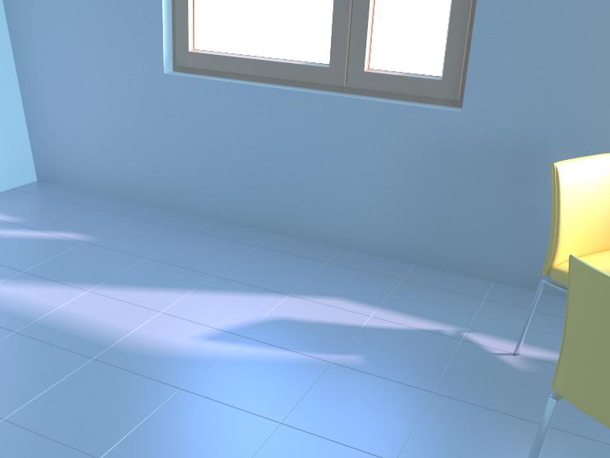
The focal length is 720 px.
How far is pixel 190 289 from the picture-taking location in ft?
9.51

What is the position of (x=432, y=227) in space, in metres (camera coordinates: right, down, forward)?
(0.56, -0.01, 3.17)

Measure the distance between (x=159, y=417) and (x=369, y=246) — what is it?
59.5 inches

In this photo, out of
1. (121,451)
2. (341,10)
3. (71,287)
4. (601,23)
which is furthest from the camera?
(341,10)

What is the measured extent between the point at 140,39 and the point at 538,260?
7.01ft

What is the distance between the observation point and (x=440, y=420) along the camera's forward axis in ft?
7.11

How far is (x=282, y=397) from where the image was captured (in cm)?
223

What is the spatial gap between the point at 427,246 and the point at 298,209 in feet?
2.11

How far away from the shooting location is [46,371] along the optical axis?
228cm

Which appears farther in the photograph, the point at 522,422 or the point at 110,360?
the point at 110,360

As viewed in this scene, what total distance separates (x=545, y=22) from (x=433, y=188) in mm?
791

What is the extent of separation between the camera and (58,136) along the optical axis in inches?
155

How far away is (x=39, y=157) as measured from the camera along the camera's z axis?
159 inches

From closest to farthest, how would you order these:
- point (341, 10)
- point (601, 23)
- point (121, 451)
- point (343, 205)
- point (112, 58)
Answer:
1. point (121, 451)
2. point (601, 23)
3. point (341, 10)
4. point (343, 205)
5. point (112, 58)

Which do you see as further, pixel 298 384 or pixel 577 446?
pixel 298 384

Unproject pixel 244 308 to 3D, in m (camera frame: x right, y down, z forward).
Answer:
(-0.23, 0.31, 2.77)

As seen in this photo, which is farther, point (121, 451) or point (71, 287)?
point (71, 287)

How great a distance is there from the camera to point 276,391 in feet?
7.40

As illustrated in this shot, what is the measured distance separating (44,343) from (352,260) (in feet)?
4.63

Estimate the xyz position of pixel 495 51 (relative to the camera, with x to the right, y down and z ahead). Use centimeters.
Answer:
(74, -69, 284)

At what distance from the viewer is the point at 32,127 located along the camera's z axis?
4.00 meters

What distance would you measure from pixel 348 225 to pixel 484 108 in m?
0.82

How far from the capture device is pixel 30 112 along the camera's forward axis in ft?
13.0
